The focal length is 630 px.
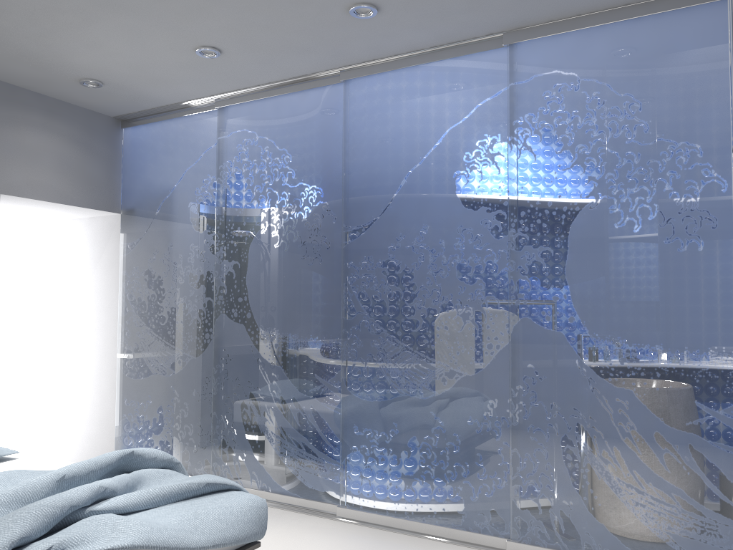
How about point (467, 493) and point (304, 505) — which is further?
point (304, 505)

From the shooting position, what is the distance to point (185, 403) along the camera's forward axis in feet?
14.9

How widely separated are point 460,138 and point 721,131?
1276 mm

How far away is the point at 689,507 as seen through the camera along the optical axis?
2.87 metres

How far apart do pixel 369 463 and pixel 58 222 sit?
351 centimetres

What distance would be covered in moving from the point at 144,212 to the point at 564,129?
3.17m

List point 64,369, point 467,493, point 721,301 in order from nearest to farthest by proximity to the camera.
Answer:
point 721,301 → point 467,493 → point 64,369

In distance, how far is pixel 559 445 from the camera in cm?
317

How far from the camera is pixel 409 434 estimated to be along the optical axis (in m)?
3.60

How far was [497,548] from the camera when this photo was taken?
3.31m

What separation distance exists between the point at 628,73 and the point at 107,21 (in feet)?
8.72

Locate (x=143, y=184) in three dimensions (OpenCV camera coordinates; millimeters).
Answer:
(-1717, -697, 4888)

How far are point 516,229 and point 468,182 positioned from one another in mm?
393

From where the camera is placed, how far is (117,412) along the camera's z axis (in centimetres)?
491

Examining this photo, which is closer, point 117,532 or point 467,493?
point 117,532

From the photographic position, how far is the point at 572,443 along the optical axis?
3.13 meters

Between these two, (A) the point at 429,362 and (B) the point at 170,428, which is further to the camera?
(B) the point at 170,428

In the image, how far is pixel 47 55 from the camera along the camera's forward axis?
12.4 feet

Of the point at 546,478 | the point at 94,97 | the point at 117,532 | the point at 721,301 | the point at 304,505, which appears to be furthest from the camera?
the point at 94,97

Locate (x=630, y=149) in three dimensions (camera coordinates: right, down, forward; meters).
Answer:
(1.28, -0.61, 3.06)

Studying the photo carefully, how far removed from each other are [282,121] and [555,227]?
1967 mm

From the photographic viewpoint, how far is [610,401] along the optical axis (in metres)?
3.05

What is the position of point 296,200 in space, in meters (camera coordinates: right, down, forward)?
(-0.45, -0.48, 4.12)
